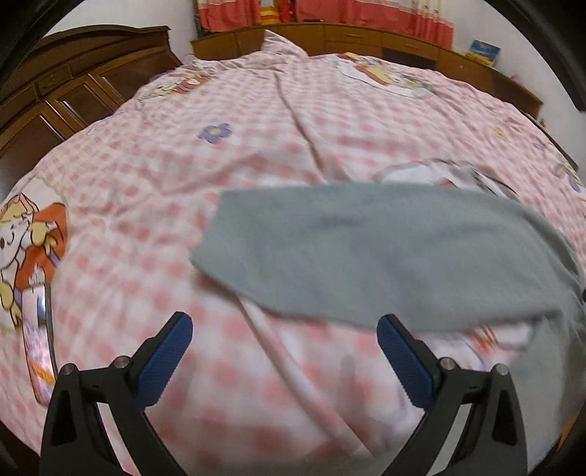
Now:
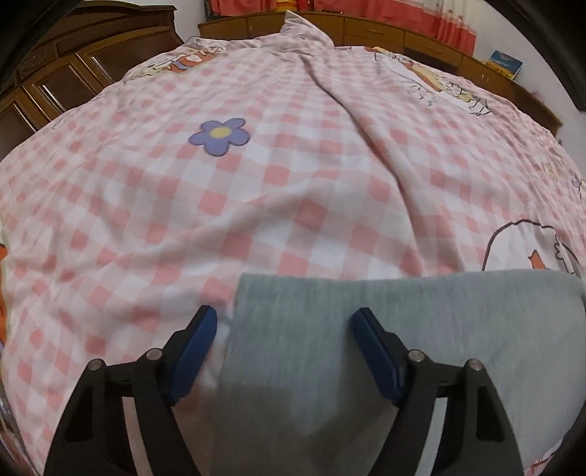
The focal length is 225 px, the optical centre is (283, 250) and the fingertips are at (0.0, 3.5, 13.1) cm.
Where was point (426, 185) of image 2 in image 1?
[330, 143]
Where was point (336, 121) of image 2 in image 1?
[281, 118]
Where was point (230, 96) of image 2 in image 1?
[220, 110]
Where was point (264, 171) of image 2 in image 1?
[238, 148]
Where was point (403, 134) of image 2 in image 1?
[323, 119]
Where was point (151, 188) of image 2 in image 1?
[178, 160]
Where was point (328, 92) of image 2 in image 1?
[284, 100]
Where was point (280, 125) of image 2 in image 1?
[248, 125]
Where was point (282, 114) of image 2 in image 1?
[251, 119]
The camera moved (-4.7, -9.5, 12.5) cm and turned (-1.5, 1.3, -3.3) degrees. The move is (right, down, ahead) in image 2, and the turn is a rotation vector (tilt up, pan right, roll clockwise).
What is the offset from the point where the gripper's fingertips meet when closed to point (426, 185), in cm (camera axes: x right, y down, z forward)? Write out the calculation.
In image 1: (330, 143)
Lens distortion: too large to triangulate
Depth ~ 14.6 cm
Right of the camera ~ 11.2 cm
Down from the camera ~ -5.1 cm
Offset = (right, down, depth) - fingertips = (11.2, -5.1, 14.6) - (0.0, 3.5, 13.1) = (11.2, -8.6, 1.5) cm
Would the fingertips close on that exact spot? no
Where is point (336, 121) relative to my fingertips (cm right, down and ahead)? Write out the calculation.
In image 1: (281, 118)
Lens distortion: too large to triangulate
Depth ~ 17.7 cm
Right of the camera ~ 4.9 cm
Down from the camera ~ -11.7 cm
Offset = (right, down, depth) - fingertips = (4.9, -11.7, 17.7) - (0.0, 3.5, 13.1) = (4.9, -15.2, 4.6) cm
Would the fingertips close on that exact spot? no
